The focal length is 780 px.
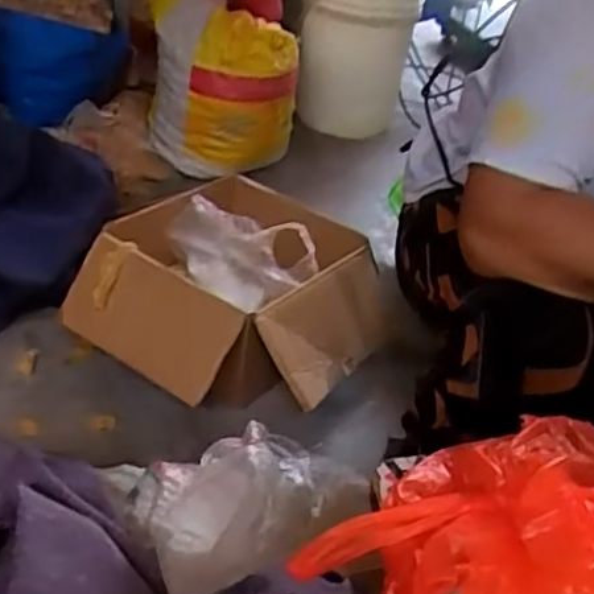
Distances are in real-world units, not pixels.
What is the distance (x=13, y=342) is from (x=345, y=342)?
52.3 centimetres

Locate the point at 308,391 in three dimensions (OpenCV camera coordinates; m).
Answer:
(0.016, 0.133, 1.108)

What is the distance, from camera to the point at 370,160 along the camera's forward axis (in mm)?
1759

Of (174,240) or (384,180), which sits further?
(384,180)

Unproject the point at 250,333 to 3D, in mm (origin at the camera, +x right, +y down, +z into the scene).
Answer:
(-64, 50, 1074)

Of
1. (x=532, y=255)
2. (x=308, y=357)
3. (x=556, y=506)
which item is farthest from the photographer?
(x=308, y=357)

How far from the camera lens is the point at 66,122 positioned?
174.4 centimetres

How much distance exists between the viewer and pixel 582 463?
37.6cm

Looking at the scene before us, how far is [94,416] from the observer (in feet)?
3.508

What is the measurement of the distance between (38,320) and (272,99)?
69.3 cm

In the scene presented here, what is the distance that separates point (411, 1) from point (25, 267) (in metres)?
0.957

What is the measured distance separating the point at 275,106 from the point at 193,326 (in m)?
0.706

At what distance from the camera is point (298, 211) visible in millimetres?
1301

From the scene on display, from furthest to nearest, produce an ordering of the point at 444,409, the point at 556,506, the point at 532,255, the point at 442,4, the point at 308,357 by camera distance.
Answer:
the point at 442,4, the point at 308,357, the point at 444,409, the point at 532,255, the point at 556,506

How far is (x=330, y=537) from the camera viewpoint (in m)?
0.397

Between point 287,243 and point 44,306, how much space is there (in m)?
0.401

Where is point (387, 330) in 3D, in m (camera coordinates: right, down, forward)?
(0.142, 0.053, 1.244)

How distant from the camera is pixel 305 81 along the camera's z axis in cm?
182.6

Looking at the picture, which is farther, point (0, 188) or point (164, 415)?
point (0, 188)

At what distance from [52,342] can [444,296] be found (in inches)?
28.13

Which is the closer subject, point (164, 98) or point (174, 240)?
point (174, 240)

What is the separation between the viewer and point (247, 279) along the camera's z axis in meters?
1.256

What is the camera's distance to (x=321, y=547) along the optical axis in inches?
15.56
